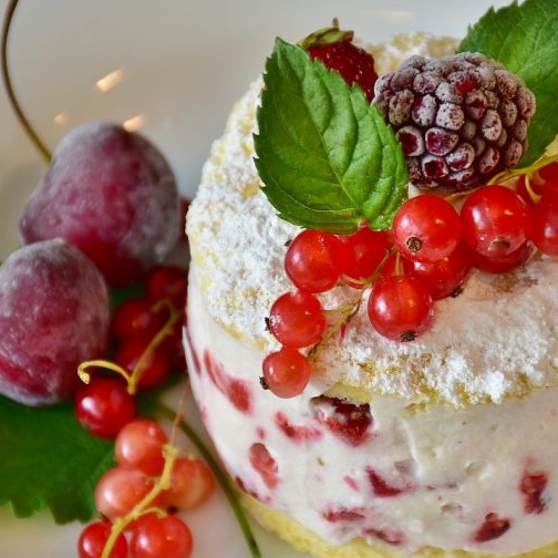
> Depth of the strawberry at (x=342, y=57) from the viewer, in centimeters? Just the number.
24
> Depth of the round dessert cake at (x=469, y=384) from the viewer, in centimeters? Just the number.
23
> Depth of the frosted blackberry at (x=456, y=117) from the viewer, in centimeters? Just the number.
22
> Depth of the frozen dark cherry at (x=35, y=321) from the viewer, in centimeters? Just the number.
27
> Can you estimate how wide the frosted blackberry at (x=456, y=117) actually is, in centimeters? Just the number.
2
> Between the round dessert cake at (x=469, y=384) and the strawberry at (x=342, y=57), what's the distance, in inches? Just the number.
2
